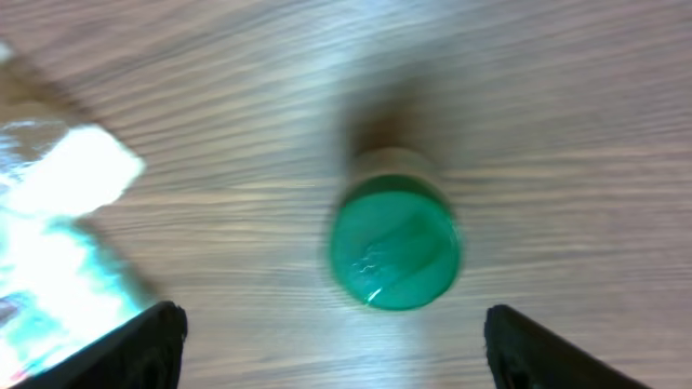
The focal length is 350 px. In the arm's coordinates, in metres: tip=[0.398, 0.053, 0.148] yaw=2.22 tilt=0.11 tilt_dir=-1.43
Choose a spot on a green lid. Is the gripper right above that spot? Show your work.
Green lid: pixel (395, 250)
Where the gripper would land: (359, 213)
Offset right in the picture ≈ 0.017 m
Offset up in the picture ≈ -0.017 m
Picture right, in the arm's axes = (cos(yaw), sin(yaw)) = (cos(2.22), sin(2.22)) = (-0.605, 0.797)
Picture up, in the arm's axes = (-sin(yaw), cos(yaw)) = (-0.797, -0.605)
Move = offset right * picture right + offset up * picture up = 0.017 * (-0.605, 0.797) + (-0.017) * (-0.797, -0.605) = (0.003, 0.024) m
Goal = tip + move = (0.398, 0.053) + (0.003, 0.024) = (0.401, 0.077) m
Distance to move = sqrt(0.003^2 + 0.024^2) = 0.024 m
Lined up (within 0.02 m)? 0.024 >= 0.02, so no
